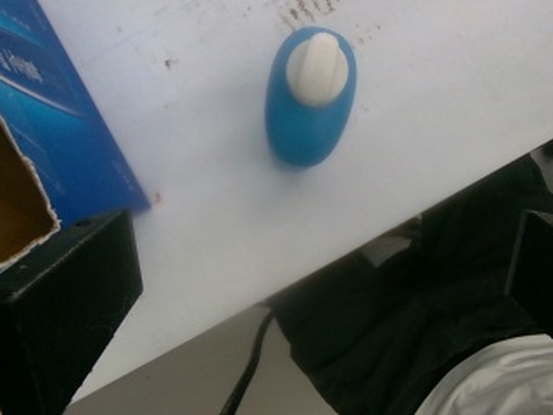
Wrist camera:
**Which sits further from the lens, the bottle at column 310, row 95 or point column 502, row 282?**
Point column 502, row 282

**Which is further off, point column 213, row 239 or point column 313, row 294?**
Point column 313, row 294

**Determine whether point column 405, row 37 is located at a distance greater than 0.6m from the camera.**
No

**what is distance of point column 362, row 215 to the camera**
0.391m

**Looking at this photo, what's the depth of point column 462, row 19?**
0.375m

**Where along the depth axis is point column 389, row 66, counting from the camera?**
0.379m

